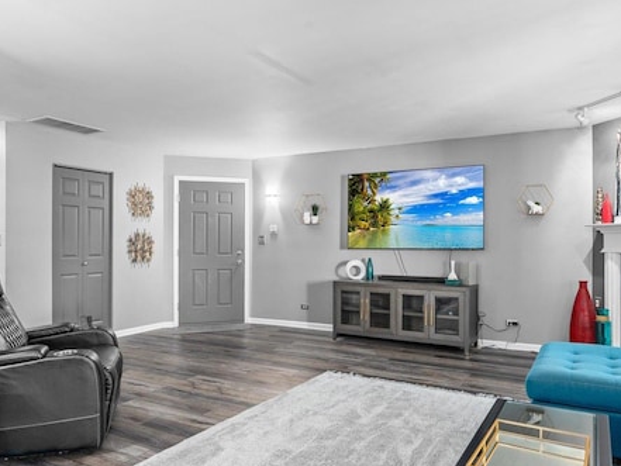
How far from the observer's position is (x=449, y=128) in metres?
4.98

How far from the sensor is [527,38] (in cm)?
283

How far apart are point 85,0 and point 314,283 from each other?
443 centimetres

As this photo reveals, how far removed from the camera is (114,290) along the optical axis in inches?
237

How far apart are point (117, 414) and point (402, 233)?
12.0 feet

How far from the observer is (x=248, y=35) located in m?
2.91

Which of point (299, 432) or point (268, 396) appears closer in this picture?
point (299, 432)

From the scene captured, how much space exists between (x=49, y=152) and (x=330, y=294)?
360 cm

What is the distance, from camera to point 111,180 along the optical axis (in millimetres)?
6060

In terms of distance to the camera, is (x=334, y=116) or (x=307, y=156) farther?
(x=307, y=156)

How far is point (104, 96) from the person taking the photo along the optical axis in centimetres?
416

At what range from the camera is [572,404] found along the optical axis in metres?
2.40

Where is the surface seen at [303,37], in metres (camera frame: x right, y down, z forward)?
(-0.04, -1.16, 2.91)

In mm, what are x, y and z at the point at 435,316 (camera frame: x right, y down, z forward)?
(1356, 898, 5066)

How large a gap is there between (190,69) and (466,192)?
3.25 metres

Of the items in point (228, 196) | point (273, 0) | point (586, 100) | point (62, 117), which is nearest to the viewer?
point (273, 0)

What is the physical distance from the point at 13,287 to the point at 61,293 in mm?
567

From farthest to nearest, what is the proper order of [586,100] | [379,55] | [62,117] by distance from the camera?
[62,117] → [586,100] → [379,55]

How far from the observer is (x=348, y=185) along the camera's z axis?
6.14 m

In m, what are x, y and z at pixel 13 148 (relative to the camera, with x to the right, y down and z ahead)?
(-3.01, -0.85, 5.08)

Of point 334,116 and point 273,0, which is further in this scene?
point 334,116

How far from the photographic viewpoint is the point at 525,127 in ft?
15.9

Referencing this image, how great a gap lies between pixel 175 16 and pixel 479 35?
5.67ft
